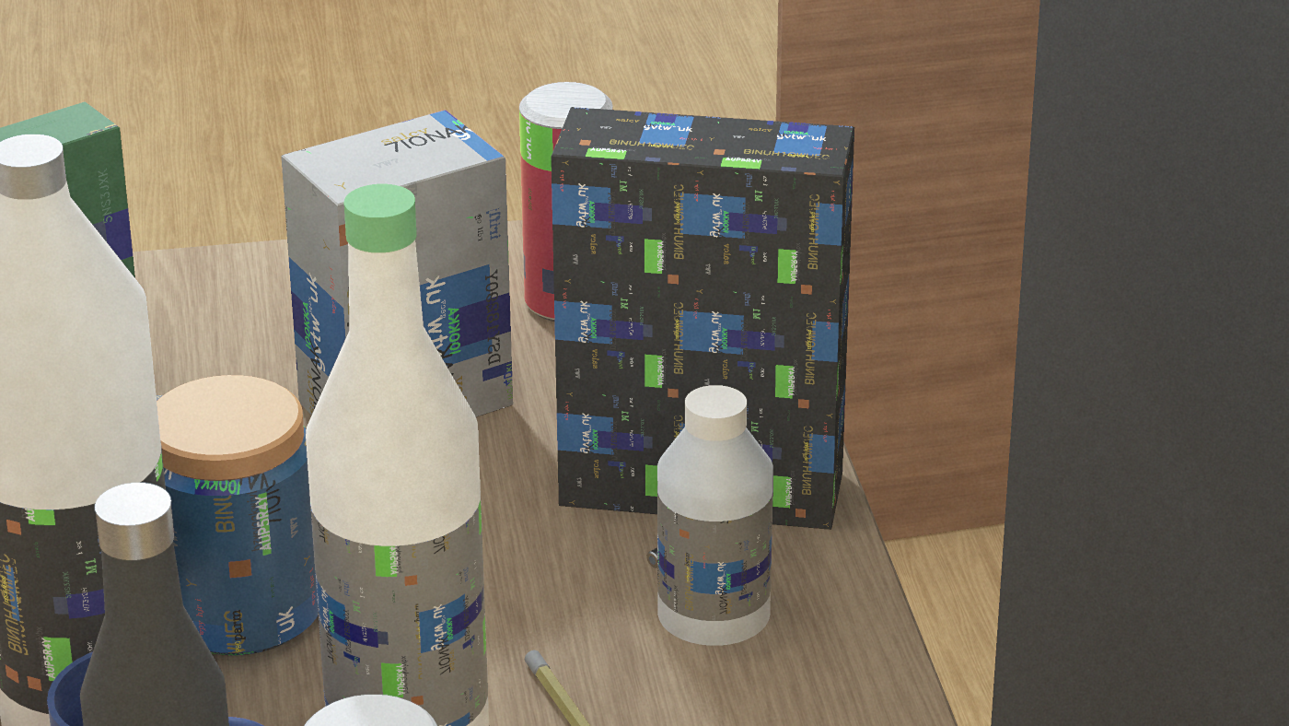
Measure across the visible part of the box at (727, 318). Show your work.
Actual size ≈ 15.0 cm
Endpoints: (554, 313), (847, 323)
Apparent size = √((847 - 554)² + (323 - 313)²) = 293 px
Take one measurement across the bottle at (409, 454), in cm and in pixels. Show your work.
Actual size ≈ 7.4 cm
Endpoints: (307, 459), (478, 452)
Apparent size = √((478 - 307)² + (459 - 452)²) = 171 px
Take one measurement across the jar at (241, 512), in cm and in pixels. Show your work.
Actual size ≈ 13.8 cm
Endpoints: (227, 374), (256, 652)
Apparent size = √((256 - 227)² + (652 - 374)²) = 280 px
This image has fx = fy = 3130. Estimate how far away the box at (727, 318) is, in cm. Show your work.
Depth = focal length × actual size / apparent size = 3130 × 15.0 / 293 = 160.2 cm
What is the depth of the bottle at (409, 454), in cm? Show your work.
Depth = focal length × actual size / apparent size = 3130 × 7.4 / 171 = 135.5 cm
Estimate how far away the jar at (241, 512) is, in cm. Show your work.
Depth = focal length × actual size / apparent size = 3130 × 13.8 / 280 = 154.3 cm
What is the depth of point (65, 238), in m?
1.35
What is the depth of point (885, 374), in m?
3.12
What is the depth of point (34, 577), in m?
1.41
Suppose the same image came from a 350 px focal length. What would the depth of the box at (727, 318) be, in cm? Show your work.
Depth = focal length × actual size / apparent size = 350 × 15.0 / 293 = 17.9 cm
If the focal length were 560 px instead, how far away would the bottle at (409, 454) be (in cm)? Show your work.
Depth = focal length × actual size / apparent size = 560 × 7.4 / 171 = 24.2 cm
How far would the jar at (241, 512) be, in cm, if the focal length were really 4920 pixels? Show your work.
Depth = focal length × actual size / apparent size = 4920 × 13.8 / 280 = 242.5 cm
